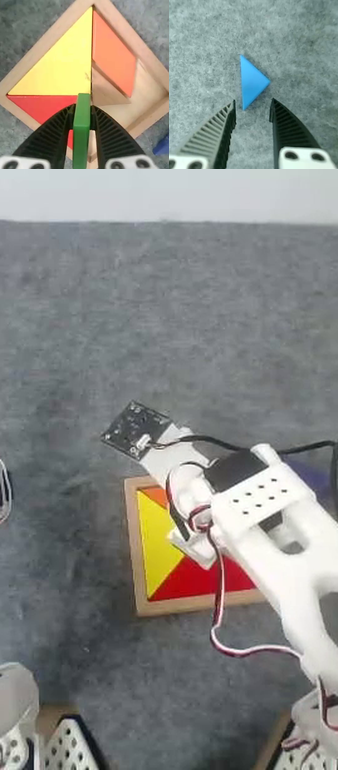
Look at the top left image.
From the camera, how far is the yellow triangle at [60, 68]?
13.9 centimetres.
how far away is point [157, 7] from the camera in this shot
13.9 centimetres.
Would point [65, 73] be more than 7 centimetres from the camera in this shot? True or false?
True.
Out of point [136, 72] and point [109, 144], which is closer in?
Point [109, 144].
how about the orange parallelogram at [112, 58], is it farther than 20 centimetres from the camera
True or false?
False.
